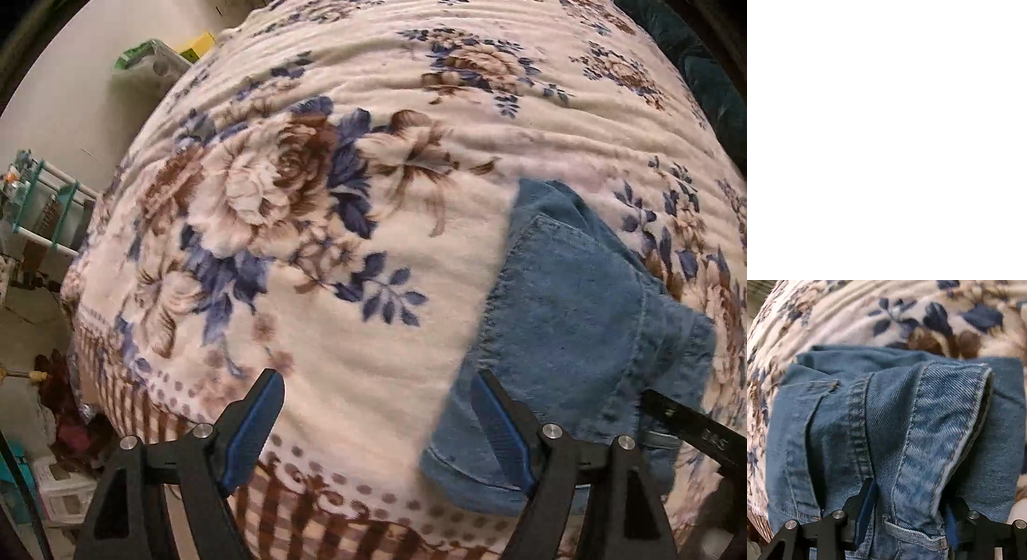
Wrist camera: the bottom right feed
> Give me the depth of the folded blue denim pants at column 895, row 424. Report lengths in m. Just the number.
0.096
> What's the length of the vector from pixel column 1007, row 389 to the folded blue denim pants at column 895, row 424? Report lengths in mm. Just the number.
84
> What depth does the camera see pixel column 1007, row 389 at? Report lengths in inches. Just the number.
3.7
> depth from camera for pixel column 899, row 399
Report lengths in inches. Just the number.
3.7
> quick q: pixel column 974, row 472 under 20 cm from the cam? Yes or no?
Yes
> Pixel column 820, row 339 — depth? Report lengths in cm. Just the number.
20.9
